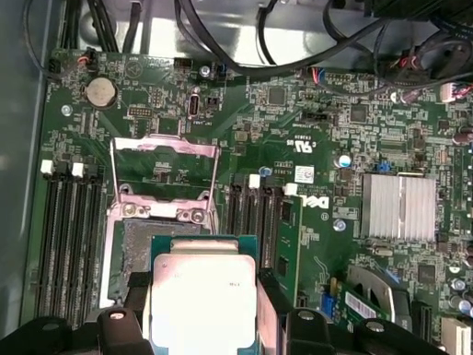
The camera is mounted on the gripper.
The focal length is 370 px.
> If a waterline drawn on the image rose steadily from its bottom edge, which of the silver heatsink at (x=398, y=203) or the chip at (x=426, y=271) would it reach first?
the chip
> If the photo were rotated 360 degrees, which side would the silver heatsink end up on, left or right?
right
